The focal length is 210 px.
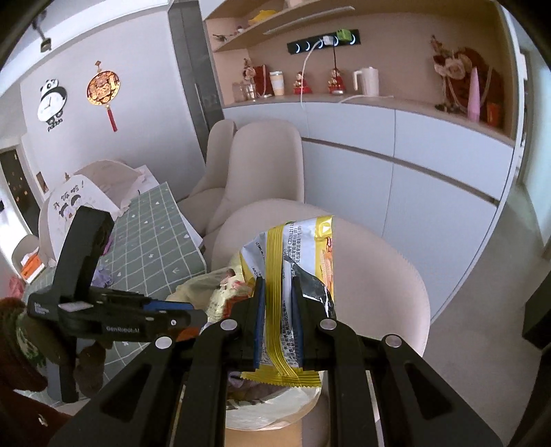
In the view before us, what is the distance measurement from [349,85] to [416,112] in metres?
0.526

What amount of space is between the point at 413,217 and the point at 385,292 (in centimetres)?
64.6

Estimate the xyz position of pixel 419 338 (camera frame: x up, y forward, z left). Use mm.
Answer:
(-116, 169, -155)

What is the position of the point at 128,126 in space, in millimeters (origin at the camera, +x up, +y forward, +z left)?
(1073, 1594, 1504)

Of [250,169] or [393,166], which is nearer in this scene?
[393,166]

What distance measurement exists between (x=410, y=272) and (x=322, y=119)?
2.613ft

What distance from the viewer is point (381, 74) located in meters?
0.684

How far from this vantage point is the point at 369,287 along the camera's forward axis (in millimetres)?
217

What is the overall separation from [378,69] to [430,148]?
0.507 m

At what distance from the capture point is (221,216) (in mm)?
1085

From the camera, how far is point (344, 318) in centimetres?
23.7

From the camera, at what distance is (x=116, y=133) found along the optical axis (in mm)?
1536

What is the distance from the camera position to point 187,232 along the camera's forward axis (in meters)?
0.482

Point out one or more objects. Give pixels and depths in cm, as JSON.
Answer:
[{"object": "yellow packet", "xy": [292, 272], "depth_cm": 11.9}]

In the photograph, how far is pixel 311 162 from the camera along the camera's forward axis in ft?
3.228

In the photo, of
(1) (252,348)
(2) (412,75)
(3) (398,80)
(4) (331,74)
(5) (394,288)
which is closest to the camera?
(1) (252,348)

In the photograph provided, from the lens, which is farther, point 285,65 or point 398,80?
point 285,65

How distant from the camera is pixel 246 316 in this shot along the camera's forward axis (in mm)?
87
